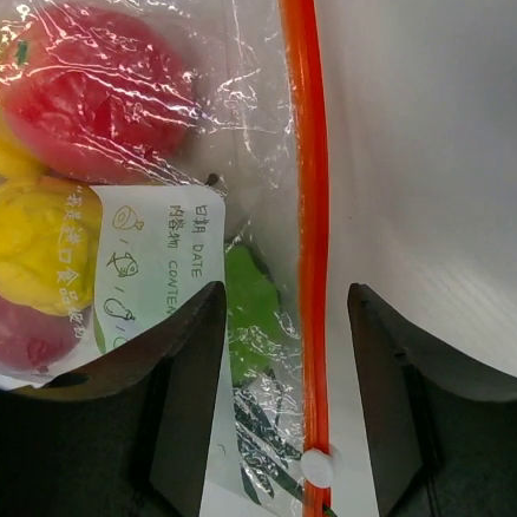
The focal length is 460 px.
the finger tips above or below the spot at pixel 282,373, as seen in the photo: Above.
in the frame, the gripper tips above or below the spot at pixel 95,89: Below.
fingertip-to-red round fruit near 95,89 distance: 12.1 cm.
